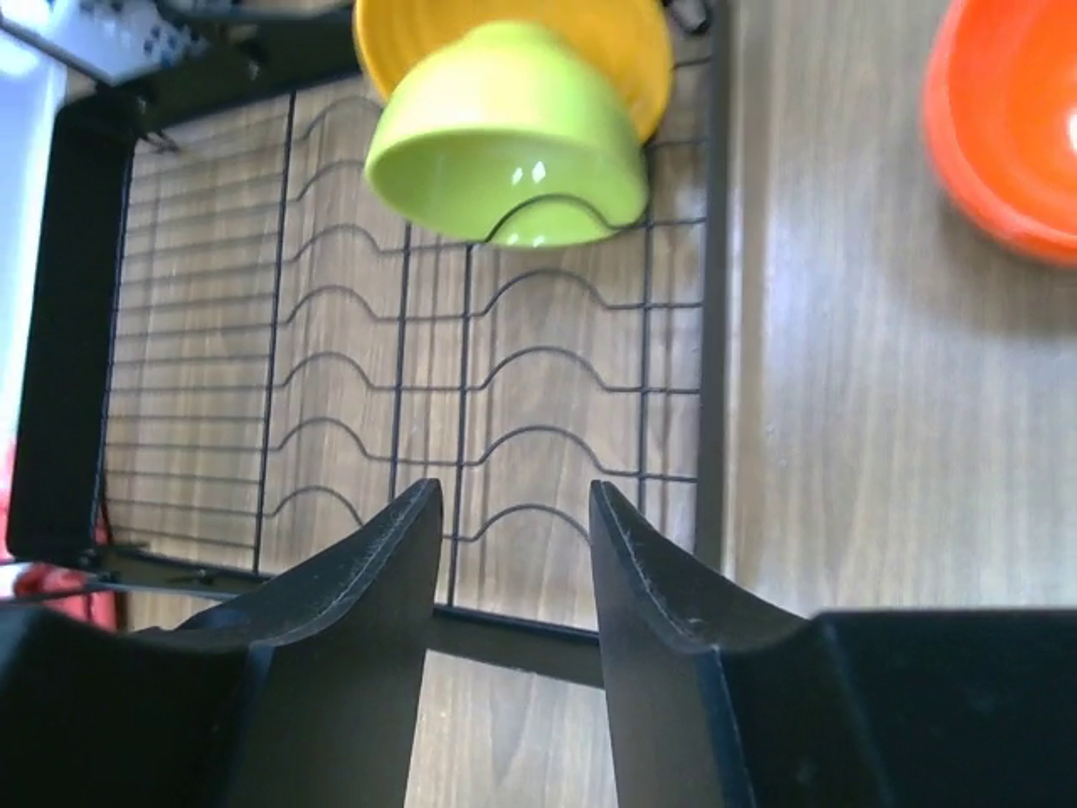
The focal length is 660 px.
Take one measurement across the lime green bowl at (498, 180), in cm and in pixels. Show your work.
Physical size: about 9.7 cm
Edges: (374, 134), (635, 134)
Size in the image = 635 - 374 = 261 px
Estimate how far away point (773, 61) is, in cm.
28.9
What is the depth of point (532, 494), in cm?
31.9
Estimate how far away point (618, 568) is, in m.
0.095
